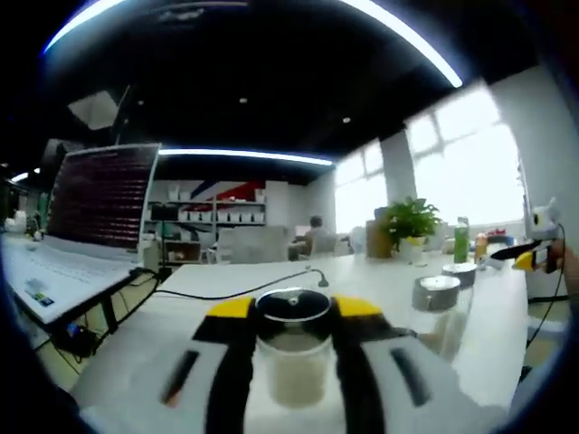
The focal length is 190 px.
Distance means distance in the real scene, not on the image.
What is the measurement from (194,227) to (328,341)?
5349 millimetres

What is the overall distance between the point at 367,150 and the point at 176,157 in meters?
4.45

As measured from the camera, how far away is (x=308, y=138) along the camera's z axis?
3.59m

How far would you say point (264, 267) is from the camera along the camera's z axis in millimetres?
1002

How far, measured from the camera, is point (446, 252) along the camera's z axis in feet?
2.96

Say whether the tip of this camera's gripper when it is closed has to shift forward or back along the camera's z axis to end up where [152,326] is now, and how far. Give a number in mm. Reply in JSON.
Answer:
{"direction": "forward", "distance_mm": 105}

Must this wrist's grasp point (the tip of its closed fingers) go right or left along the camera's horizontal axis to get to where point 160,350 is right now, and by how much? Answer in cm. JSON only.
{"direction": "left", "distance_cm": 19.9}

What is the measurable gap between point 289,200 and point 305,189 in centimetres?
70.1

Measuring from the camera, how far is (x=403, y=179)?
2.69m

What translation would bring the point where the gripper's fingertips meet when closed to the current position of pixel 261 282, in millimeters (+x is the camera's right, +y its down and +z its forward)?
(-120, 200, 534)

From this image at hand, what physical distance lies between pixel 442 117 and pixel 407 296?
9.266ft

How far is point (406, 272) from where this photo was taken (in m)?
0.66

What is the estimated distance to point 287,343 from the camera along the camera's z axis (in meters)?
0.08

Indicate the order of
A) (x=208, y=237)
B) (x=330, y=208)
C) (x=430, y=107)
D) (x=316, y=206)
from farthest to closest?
(x=316, y=206)
(x=330, y=208)
(x=208, y=237)
(x=430, y=107)

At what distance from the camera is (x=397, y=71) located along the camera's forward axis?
64.25 inches

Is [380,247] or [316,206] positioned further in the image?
[316,206]

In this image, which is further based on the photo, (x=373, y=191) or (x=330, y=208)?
(x=330, y=208)

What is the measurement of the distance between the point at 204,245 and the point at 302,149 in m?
2.83

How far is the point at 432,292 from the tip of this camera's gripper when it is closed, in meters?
0.14

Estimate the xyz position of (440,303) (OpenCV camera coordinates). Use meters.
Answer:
(0.137, 0.084, 0.124)

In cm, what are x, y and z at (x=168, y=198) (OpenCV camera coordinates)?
(-348.7, -44.3, 436.0)

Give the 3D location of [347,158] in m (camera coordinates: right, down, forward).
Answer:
(1.252, -1.327, 4.233)

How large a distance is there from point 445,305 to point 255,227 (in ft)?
5.21

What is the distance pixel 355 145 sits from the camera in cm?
378.7

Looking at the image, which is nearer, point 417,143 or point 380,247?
point 380,247

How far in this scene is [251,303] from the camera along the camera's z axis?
0.10 meters

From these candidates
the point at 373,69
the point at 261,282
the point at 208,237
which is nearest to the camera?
the point at 261,282
